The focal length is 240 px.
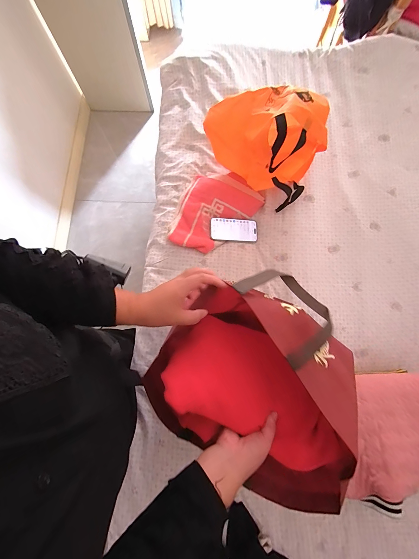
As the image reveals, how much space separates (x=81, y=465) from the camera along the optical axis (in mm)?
212

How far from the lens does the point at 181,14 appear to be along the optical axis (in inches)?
63.73

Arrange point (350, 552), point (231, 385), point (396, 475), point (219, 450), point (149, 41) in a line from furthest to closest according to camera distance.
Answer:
1. point (149, 41)
2. point (350, 552)
3. point (396, 475)
4. point (231, 385)
5. point (219, 450)

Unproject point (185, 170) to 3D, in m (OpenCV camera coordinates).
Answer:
(-0.083, -0.376, 0.824)

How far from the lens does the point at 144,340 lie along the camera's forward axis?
71.4 cm

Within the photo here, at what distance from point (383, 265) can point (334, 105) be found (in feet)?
1.98

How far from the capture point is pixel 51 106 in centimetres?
125.4

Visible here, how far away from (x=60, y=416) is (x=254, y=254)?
2.199 ft

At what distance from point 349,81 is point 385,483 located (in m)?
1.22

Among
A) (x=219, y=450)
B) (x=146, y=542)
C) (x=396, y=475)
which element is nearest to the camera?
(x=146, y=542)

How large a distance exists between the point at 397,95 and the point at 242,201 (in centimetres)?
68.6

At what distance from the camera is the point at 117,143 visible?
5.038ft

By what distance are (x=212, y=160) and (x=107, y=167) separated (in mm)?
964

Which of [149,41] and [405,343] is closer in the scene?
[405,343]

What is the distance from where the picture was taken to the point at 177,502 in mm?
324

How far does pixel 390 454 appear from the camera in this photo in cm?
53.0

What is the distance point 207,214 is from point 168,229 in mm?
137

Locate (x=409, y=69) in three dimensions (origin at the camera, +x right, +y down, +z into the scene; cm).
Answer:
(72.0, -75.6, 86.1)

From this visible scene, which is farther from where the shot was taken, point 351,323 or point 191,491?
point 351,323

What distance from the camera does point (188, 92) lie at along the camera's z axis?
2.871 ft

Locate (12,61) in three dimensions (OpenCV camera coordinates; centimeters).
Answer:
(-82.4, -91.3, 100.0)

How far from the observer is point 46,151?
1.22m

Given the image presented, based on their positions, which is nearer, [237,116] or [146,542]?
[146,542]
